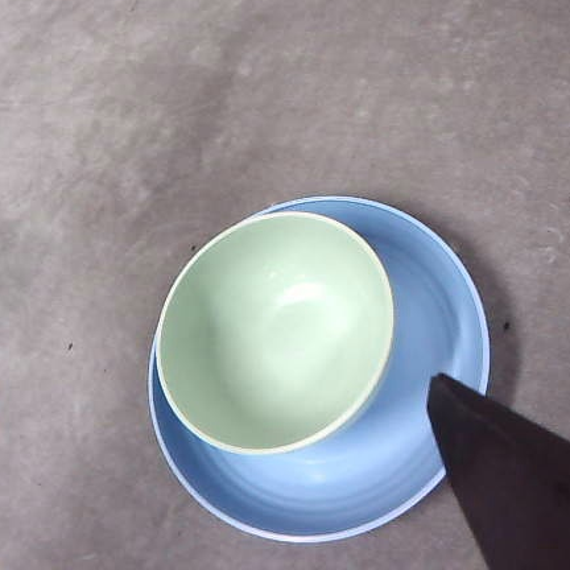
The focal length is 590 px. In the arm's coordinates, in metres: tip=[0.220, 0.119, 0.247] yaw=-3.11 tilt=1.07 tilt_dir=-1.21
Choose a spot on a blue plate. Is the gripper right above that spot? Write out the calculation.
Blue plate: pixel (338, 487)
Where the gripper would land: (449, 550)
Offset right in the picture ~ -0.047 m
Offset up in the picture ~ 0.032 m
Picture right, in the arm's axes = (cos(yaw), sin(yaw)) = (cos(-3.11), sin(-3.11)) = (-1.000, -0.032)
Picture up, in the arm's axes = (-sin(yaw), cos(yaw)) = (0.032, -1.000)
Move = offset right * picture right + offset up * picture up = -0.047 * (-1.000, -0.032) + 0.032 * (0.032, -1.000) = (0.048, -0.030) m
Goal = tip + move = (0.220, 0.119) + (0.048, -0.030) = (0.268, 0.089) m
Distance to move = sqrt(0.048**2 + (-0.030)**2) = 0.057 m
Lined up (within 0.02 m)? 0.057 >= 0.02, so no
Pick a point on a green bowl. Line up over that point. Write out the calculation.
Green bowl: pixel (273, 339)
Where the gripper would land: (449, 550)
Offset right in the picture ~ -0.074 m
Offset up in the picture ~ 0.119 m
Picture right, in the arm's axes = (cos(yaw), sin(yaw)) = (cos(-3.11), sin(-3.11)) = (-1.000, -0.032)
Picture up, in the arm's axes = (-sin(yaw), cos(yaw)) = (0.032, -1.000)
Move = offset right * picture right + offset up * picture up = -0.074 * (-1.000, -0.032) + 0.119 * (0.032, -1.000) = (0.078, -0.117) m
Goal = tip + move = (0.220, 0.119) + (0.078, -0.117) = (0.298, 0.002) m
Distance to move = sqrt(0.078**2 + (-0.117)**2) = 0.141 m
Lined up before the move (within 0.02 m)? 0.141 >= 0.02, so no
